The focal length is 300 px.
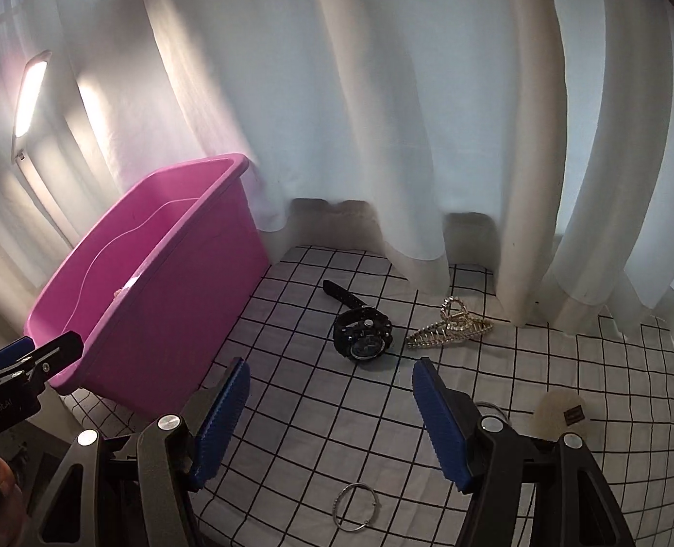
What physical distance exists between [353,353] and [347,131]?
0.266m

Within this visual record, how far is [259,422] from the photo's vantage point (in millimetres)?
308

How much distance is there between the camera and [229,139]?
0.346 m

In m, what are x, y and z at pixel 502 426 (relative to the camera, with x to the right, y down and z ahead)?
(0.048, 0.043, 0.067)

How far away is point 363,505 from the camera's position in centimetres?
22.8

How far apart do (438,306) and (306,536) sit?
0.314 m

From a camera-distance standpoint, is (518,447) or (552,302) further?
(552,302)

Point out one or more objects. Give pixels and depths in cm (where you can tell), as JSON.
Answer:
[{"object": "black watch", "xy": [362, 337], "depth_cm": 31.2}, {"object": "pink tub", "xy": [174, 283], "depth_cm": 28.5}, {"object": "thin silver bangle", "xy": [354, 506]}, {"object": "lit desk lamp", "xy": [28, 104]}]

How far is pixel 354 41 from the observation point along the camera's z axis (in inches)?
7.44

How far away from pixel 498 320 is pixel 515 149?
21.4 cm

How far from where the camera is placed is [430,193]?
285 mm

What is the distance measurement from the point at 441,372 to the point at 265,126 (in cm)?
36.5

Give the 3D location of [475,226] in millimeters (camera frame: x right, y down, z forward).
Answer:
(183, -65, 366)

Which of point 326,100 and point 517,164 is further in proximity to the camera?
point 326,100

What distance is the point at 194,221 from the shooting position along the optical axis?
28.3cm

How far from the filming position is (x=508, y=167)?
0.254 m

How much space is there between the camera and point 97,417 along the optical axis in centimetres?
32.2

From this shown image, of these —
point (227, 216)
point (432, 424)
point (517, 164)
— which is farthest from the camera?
point (227, 216)
